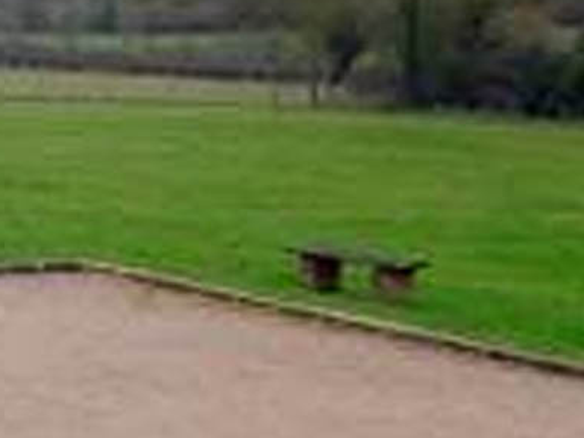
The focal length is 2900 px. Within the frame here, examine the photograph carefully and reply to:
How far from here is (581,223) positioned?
124 feet

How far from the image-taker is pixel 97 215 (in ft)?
119

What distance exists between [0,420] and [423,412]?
2.95m

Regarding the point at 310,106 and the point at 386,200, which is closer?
the point at 386,200

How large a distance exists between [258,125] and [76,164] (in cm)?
1897

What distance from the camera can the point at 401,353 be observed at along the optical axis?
2297 cm

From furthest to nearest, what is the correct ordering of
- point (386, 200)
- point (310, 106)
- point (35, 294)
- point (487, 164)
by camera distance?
point (310, 106) > point (487, 164) > point (386, 200) > point (35, 294)

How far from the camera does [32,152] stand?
50429mm

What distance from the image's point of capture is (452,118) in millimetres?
73805

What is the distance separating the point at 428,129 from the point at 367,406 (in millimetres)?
47514

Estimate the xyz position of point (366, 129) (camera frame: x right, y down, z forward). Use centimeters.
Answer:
(169, -204, 6607)

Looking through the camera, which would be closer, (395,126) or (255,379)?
(255,379)

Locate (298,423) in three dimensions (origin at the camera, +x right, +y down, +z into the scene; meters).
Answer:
(0.04, 1.33, 18.82)

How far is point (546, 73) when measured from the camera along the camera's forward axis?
7786 cm

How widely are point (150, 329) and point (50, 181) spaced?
18594mm

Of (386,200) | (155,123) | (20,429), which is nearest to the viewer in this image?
(20,429)

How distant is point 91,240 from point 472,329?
854 cm

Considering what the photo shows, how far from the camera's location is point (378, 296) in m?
27.4

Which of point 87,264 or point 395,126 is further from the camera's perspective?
point 395,126

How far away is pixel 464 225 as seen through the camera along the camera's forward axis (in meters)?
37.3

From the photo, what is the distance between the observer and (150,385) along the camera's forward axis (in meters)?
20.6

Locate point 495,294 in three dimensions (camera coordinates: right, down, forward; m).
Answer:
(1.96, 0.73, 28.07)

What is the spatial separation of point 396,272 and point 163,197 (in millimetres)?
13025
